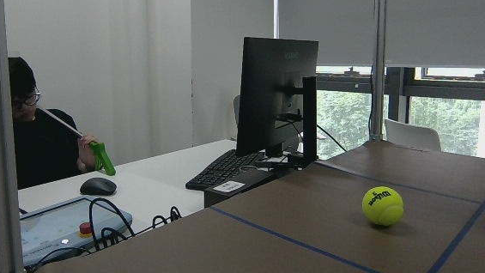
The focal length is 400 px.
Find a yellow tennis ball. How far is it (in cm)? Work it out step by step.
Location: (383, 202)
Edge pixels: (382, 186), (382, 225)
Size in pixels = 225 − 186 = 39 px
Actual size ≈ 6.7 cm
Distance = focal length × actual size ÷ size in pixels = 400 × 6.7 ÷ 39 = 68.7 cm
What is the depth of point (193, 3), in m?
2.411
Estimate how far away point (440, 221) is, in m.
0.732
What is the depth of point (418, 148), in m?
1.255
